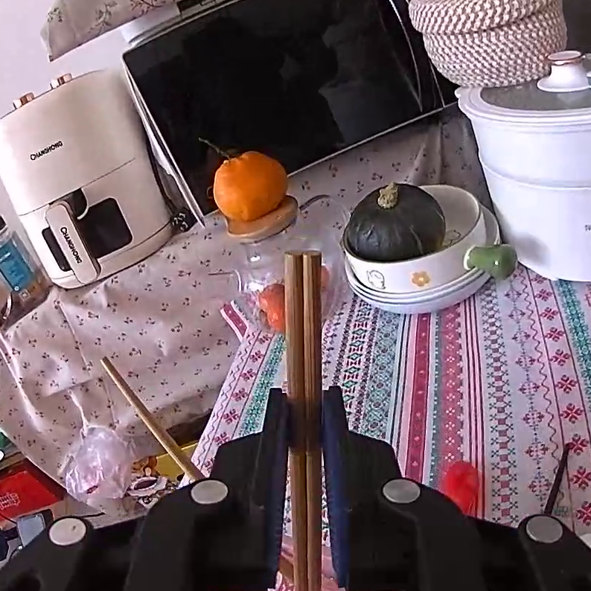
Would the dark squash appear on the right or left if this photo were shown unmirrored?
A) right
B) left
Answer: A) right
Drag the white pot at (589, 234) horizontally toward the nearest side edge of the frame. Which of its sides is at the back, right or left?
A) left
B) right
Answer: A) left
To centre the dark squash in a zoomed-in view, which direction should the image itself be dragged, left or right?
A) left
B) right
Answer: A) left
